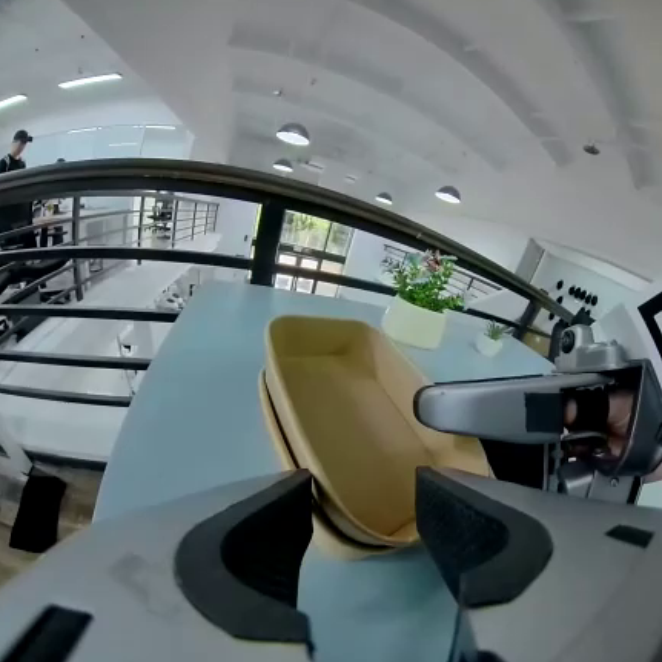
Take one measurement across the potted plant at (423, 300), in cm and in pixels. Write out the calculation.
Physical size ≈ 17.6 cm
Opposite edges: (423, 255), (423, 347)
Size in pixels = 347 − 255 = 92 px
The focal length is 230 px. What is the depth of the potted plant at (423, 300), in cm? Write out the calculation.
Distance = focal length × physical size / size in pixels = 230 × 17.6 / 92 = 44.0 cm
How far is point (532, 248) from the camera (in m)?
3.95
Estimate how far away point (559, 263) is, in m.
4.09
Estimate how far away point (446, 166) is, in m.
4.07
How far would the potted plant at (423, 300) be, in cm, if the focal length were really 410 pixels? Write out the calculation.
Distance = focal length × physical size / size in pixels = 410 × 17.6 / 92 = 78.4 cm
